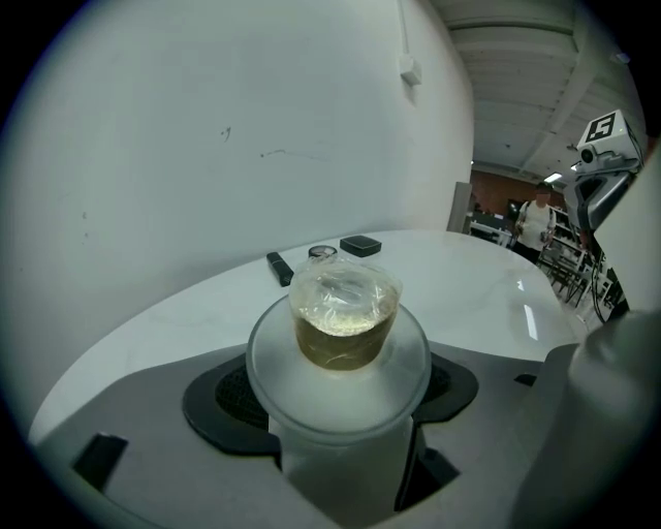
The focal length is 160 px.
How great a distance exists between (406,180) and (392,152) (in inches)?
5.34

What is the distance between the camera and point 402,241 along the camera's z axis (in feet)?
1.300

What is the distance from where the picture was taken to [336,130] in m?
0.271

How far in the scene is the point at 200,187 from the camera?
174 millimetres

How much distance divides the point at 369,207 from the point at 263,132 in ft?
1.046

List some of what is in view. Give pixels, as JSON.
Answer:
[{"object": "container", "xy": [341, 310]}]

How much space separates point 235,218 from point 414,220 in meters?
0.707

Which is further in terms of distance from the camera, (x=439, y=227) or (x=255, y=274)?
(x=439, y=227)

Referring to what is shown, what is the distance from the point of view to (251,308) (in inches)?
6.44

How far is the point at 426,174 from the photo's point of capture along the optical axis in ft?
1.944

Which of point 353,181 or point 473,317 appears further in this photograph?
point 353,181

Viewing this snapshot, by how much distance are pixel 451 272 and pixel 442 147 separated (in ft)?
2.811

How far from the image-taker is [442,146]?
2.071 feet

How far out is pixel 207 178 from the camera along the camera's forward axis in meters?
0.175

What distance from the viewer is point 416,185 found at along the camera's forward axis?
1.864ft

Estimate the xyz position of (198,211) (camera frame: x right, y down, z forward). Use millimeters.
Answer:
(-199, -79, 185)

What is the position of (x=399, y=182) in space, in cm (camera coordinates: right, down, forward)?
(23.1, -28.3, 47.9)
